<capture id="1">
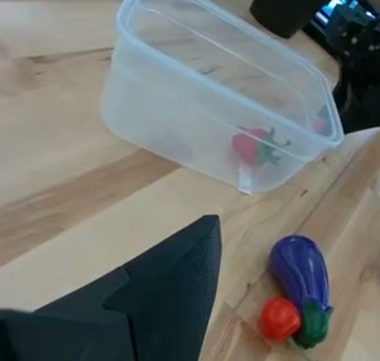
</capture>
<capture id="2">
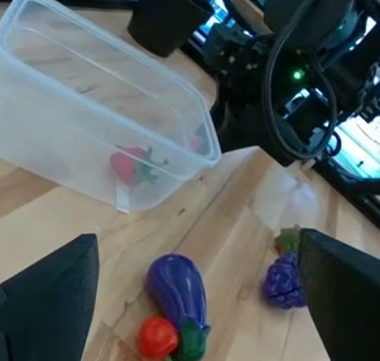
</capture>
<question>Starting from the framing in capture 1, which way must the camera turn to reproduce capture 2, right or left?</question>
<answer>Right</answer>
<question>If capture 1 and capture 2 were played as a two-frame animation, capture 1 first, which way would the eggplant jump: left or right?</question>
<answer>Left</answer>
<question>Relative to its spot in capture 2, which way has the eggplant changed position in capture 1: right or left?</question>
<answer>Right</answer>
